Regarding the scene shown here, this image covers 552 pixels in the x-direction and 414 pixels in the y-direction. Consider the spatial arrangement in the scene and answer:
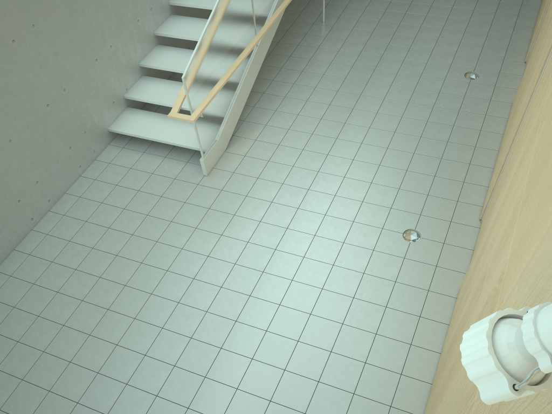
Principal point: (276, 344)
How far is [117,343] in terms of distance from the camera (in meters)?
4.40

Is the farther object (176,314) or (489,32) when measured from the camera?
(489,32)

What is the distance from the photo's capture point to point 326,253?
188 inches

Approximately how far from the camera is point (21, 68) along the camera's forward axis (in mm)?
4620

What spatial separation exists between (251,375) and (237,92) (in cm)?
371

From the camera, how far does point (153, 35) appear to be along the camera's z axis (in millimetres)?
6182

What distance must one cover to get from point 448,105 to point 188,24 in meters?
3.63

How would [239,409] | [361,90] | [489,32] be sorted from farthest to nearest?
[489,32] → [361,90] → [239,409]

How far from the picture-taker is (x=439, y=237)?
4.75m

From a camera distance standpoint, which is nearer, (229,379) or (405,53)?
(229,379)

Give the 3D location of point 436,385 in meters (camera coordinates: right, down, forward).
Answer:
(1.21, 0.31, 3.43)

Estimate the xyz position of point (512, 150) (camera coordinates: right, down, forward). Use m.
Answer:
(2.03, -1.66, 3.93)

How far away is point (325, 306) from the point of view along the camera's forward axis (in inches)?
174

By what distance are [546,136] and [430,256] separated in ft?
8.57

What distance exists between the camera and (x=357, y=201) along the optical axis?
5.12 metres

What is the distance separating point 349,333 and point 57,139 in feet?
13.3

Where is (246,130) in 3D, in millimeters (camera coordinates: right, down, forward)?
(-388, -2768, 5941)

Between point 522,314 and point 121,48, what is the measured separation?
6.69 meters

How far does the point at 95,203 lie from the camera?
546 centimetres

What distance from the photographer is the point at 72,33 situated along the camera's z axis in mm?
5032

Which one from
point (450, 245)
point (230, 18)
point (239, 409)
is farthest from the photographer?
point (230, 18)

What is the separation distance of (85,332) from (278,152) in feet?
10.4

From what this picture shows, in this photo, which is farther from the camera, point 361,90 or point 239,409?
point 361,90
